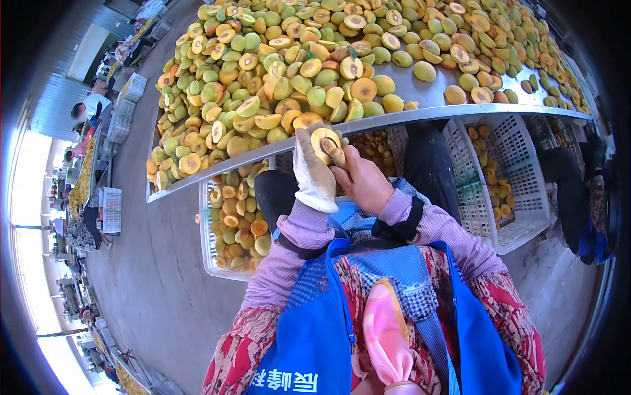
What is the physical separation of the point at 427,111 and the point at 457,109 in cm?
8.2

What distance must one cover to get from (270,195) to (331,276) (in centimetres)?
30.8

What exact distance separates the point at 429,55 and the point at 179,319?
212.0cm

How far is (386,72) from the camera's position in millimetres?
437

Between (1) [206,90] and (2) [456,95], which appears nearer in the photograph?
(2) [456,95]

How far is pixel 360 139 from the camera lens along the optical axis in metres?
0.824

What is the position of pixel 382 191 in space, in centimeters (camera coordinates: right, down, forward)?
(9.9, -1.9, 27.8)

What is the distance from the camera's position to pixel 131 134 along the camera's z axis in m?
1.574

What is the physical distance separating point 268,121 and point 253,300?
0.385 meters

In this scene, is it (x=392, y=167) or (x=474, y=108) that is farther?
(x=392, y=167)

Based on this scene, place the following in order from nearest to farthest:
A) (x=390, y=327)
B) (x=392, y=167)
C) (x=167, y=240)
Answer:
(x=390, y=327)
(x=392, y=167)
(x=167, y=240)

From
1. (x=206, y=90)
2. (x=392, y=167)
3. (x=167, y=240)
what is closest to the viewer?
(x=206, y=90)

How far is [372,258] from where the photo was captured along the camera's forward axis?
0.236 metres

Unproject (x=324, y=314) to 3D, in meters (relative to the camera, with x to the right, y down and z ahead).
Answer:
(0.010, 0.108, 0.179)

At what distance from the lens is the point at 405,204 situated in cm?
26.4

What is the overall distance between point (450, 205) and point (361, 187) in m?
0.231

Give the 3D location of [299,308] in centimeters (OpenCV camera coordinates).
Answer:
(-1.6, 11.6, 20.3)

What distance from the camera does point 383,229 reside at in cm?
31.4

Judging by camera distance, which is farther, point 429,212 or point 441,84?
point 441,84

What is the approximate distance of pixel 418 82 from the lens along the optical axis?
41.2 cm

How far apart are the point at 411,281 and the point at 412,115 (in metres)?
0.351

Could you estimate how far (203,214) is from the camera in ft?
2.438

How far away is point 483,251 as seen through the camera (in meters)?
0.215
